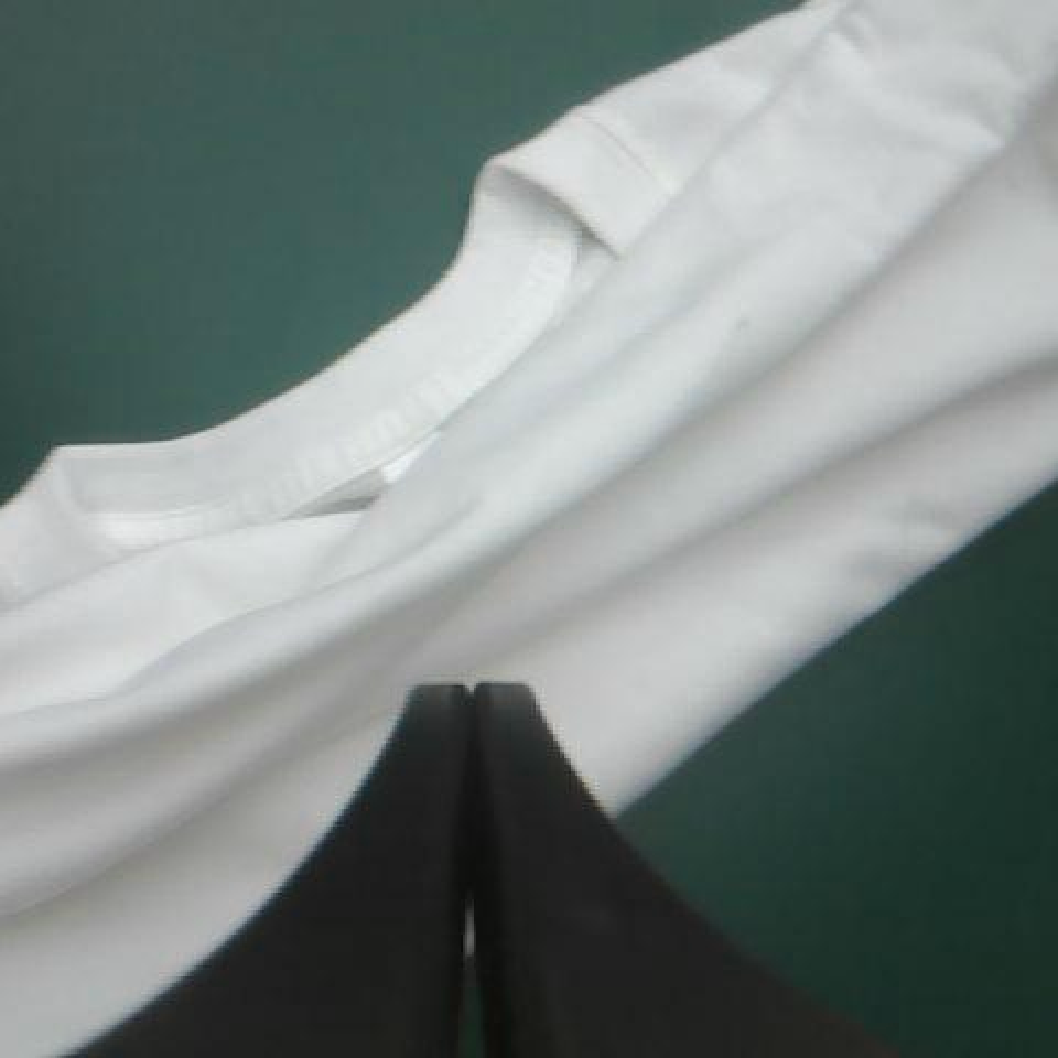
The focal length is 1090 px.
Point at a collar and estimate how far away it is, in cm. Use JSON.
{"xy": [320, 455], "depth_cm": 25.5}
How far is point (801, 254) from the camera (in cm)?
23.5
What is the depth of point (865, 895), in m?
0.260
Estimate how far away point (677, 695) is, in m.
0.258
